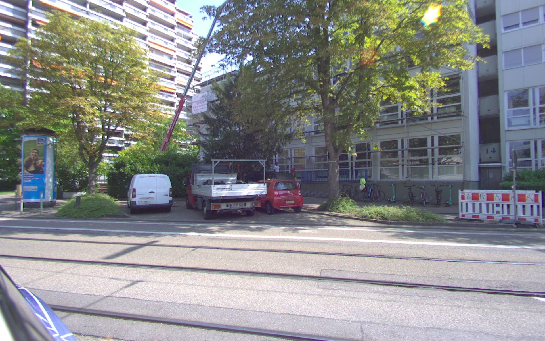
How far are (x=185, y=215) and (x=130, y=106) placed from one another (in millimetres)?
6553

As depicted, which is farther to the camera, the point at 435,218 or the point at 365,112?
the point at 365,112

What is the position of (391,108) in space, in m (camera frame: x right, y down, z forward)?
(10.11, -4.90, 23.24)

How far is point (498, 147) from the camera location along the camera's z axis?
22.2m

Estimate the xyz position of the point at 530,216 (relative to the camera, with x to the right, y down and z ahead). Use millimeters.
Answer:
(8146, 1427, 8813)

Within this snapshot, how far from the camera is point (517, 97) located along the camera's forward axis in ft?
77.2

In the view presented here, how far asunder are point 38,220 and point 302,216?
9.66 metres

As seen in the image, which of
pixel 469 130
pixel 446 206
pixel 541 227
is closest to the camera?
pixel 541 227

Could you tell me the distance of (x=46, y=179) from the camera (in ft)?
51.1

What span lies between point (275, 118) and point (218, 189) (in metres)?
6.79

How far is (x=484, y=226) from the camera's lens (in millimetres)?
8399

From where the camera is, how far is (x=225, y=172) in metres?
13.1

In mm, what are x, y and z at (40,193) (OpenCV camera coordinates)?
(-12329, 1233, 15333)

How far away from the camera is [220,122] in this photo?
729 inches

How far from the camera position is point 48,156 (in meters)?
15.7

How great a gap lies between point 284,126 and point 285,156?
10.3m

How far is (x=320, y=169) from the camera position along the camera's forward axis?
23496 mm

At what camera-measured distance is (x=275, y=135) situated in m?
16.7

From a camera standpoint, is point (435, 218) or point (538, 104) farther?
point (538, 104)

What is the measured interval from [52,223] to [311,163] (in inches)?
717

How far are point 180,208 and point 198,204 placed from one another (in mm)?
1348

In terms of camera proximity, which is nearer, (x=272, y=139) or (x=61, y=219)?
(x=61, y=219)

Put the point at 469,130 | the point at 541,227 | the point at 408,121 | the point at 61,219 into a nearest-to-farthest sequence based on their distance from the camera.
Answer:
the point at 541,227
the point at 61,219
the point at 469,130
the point at 408,121
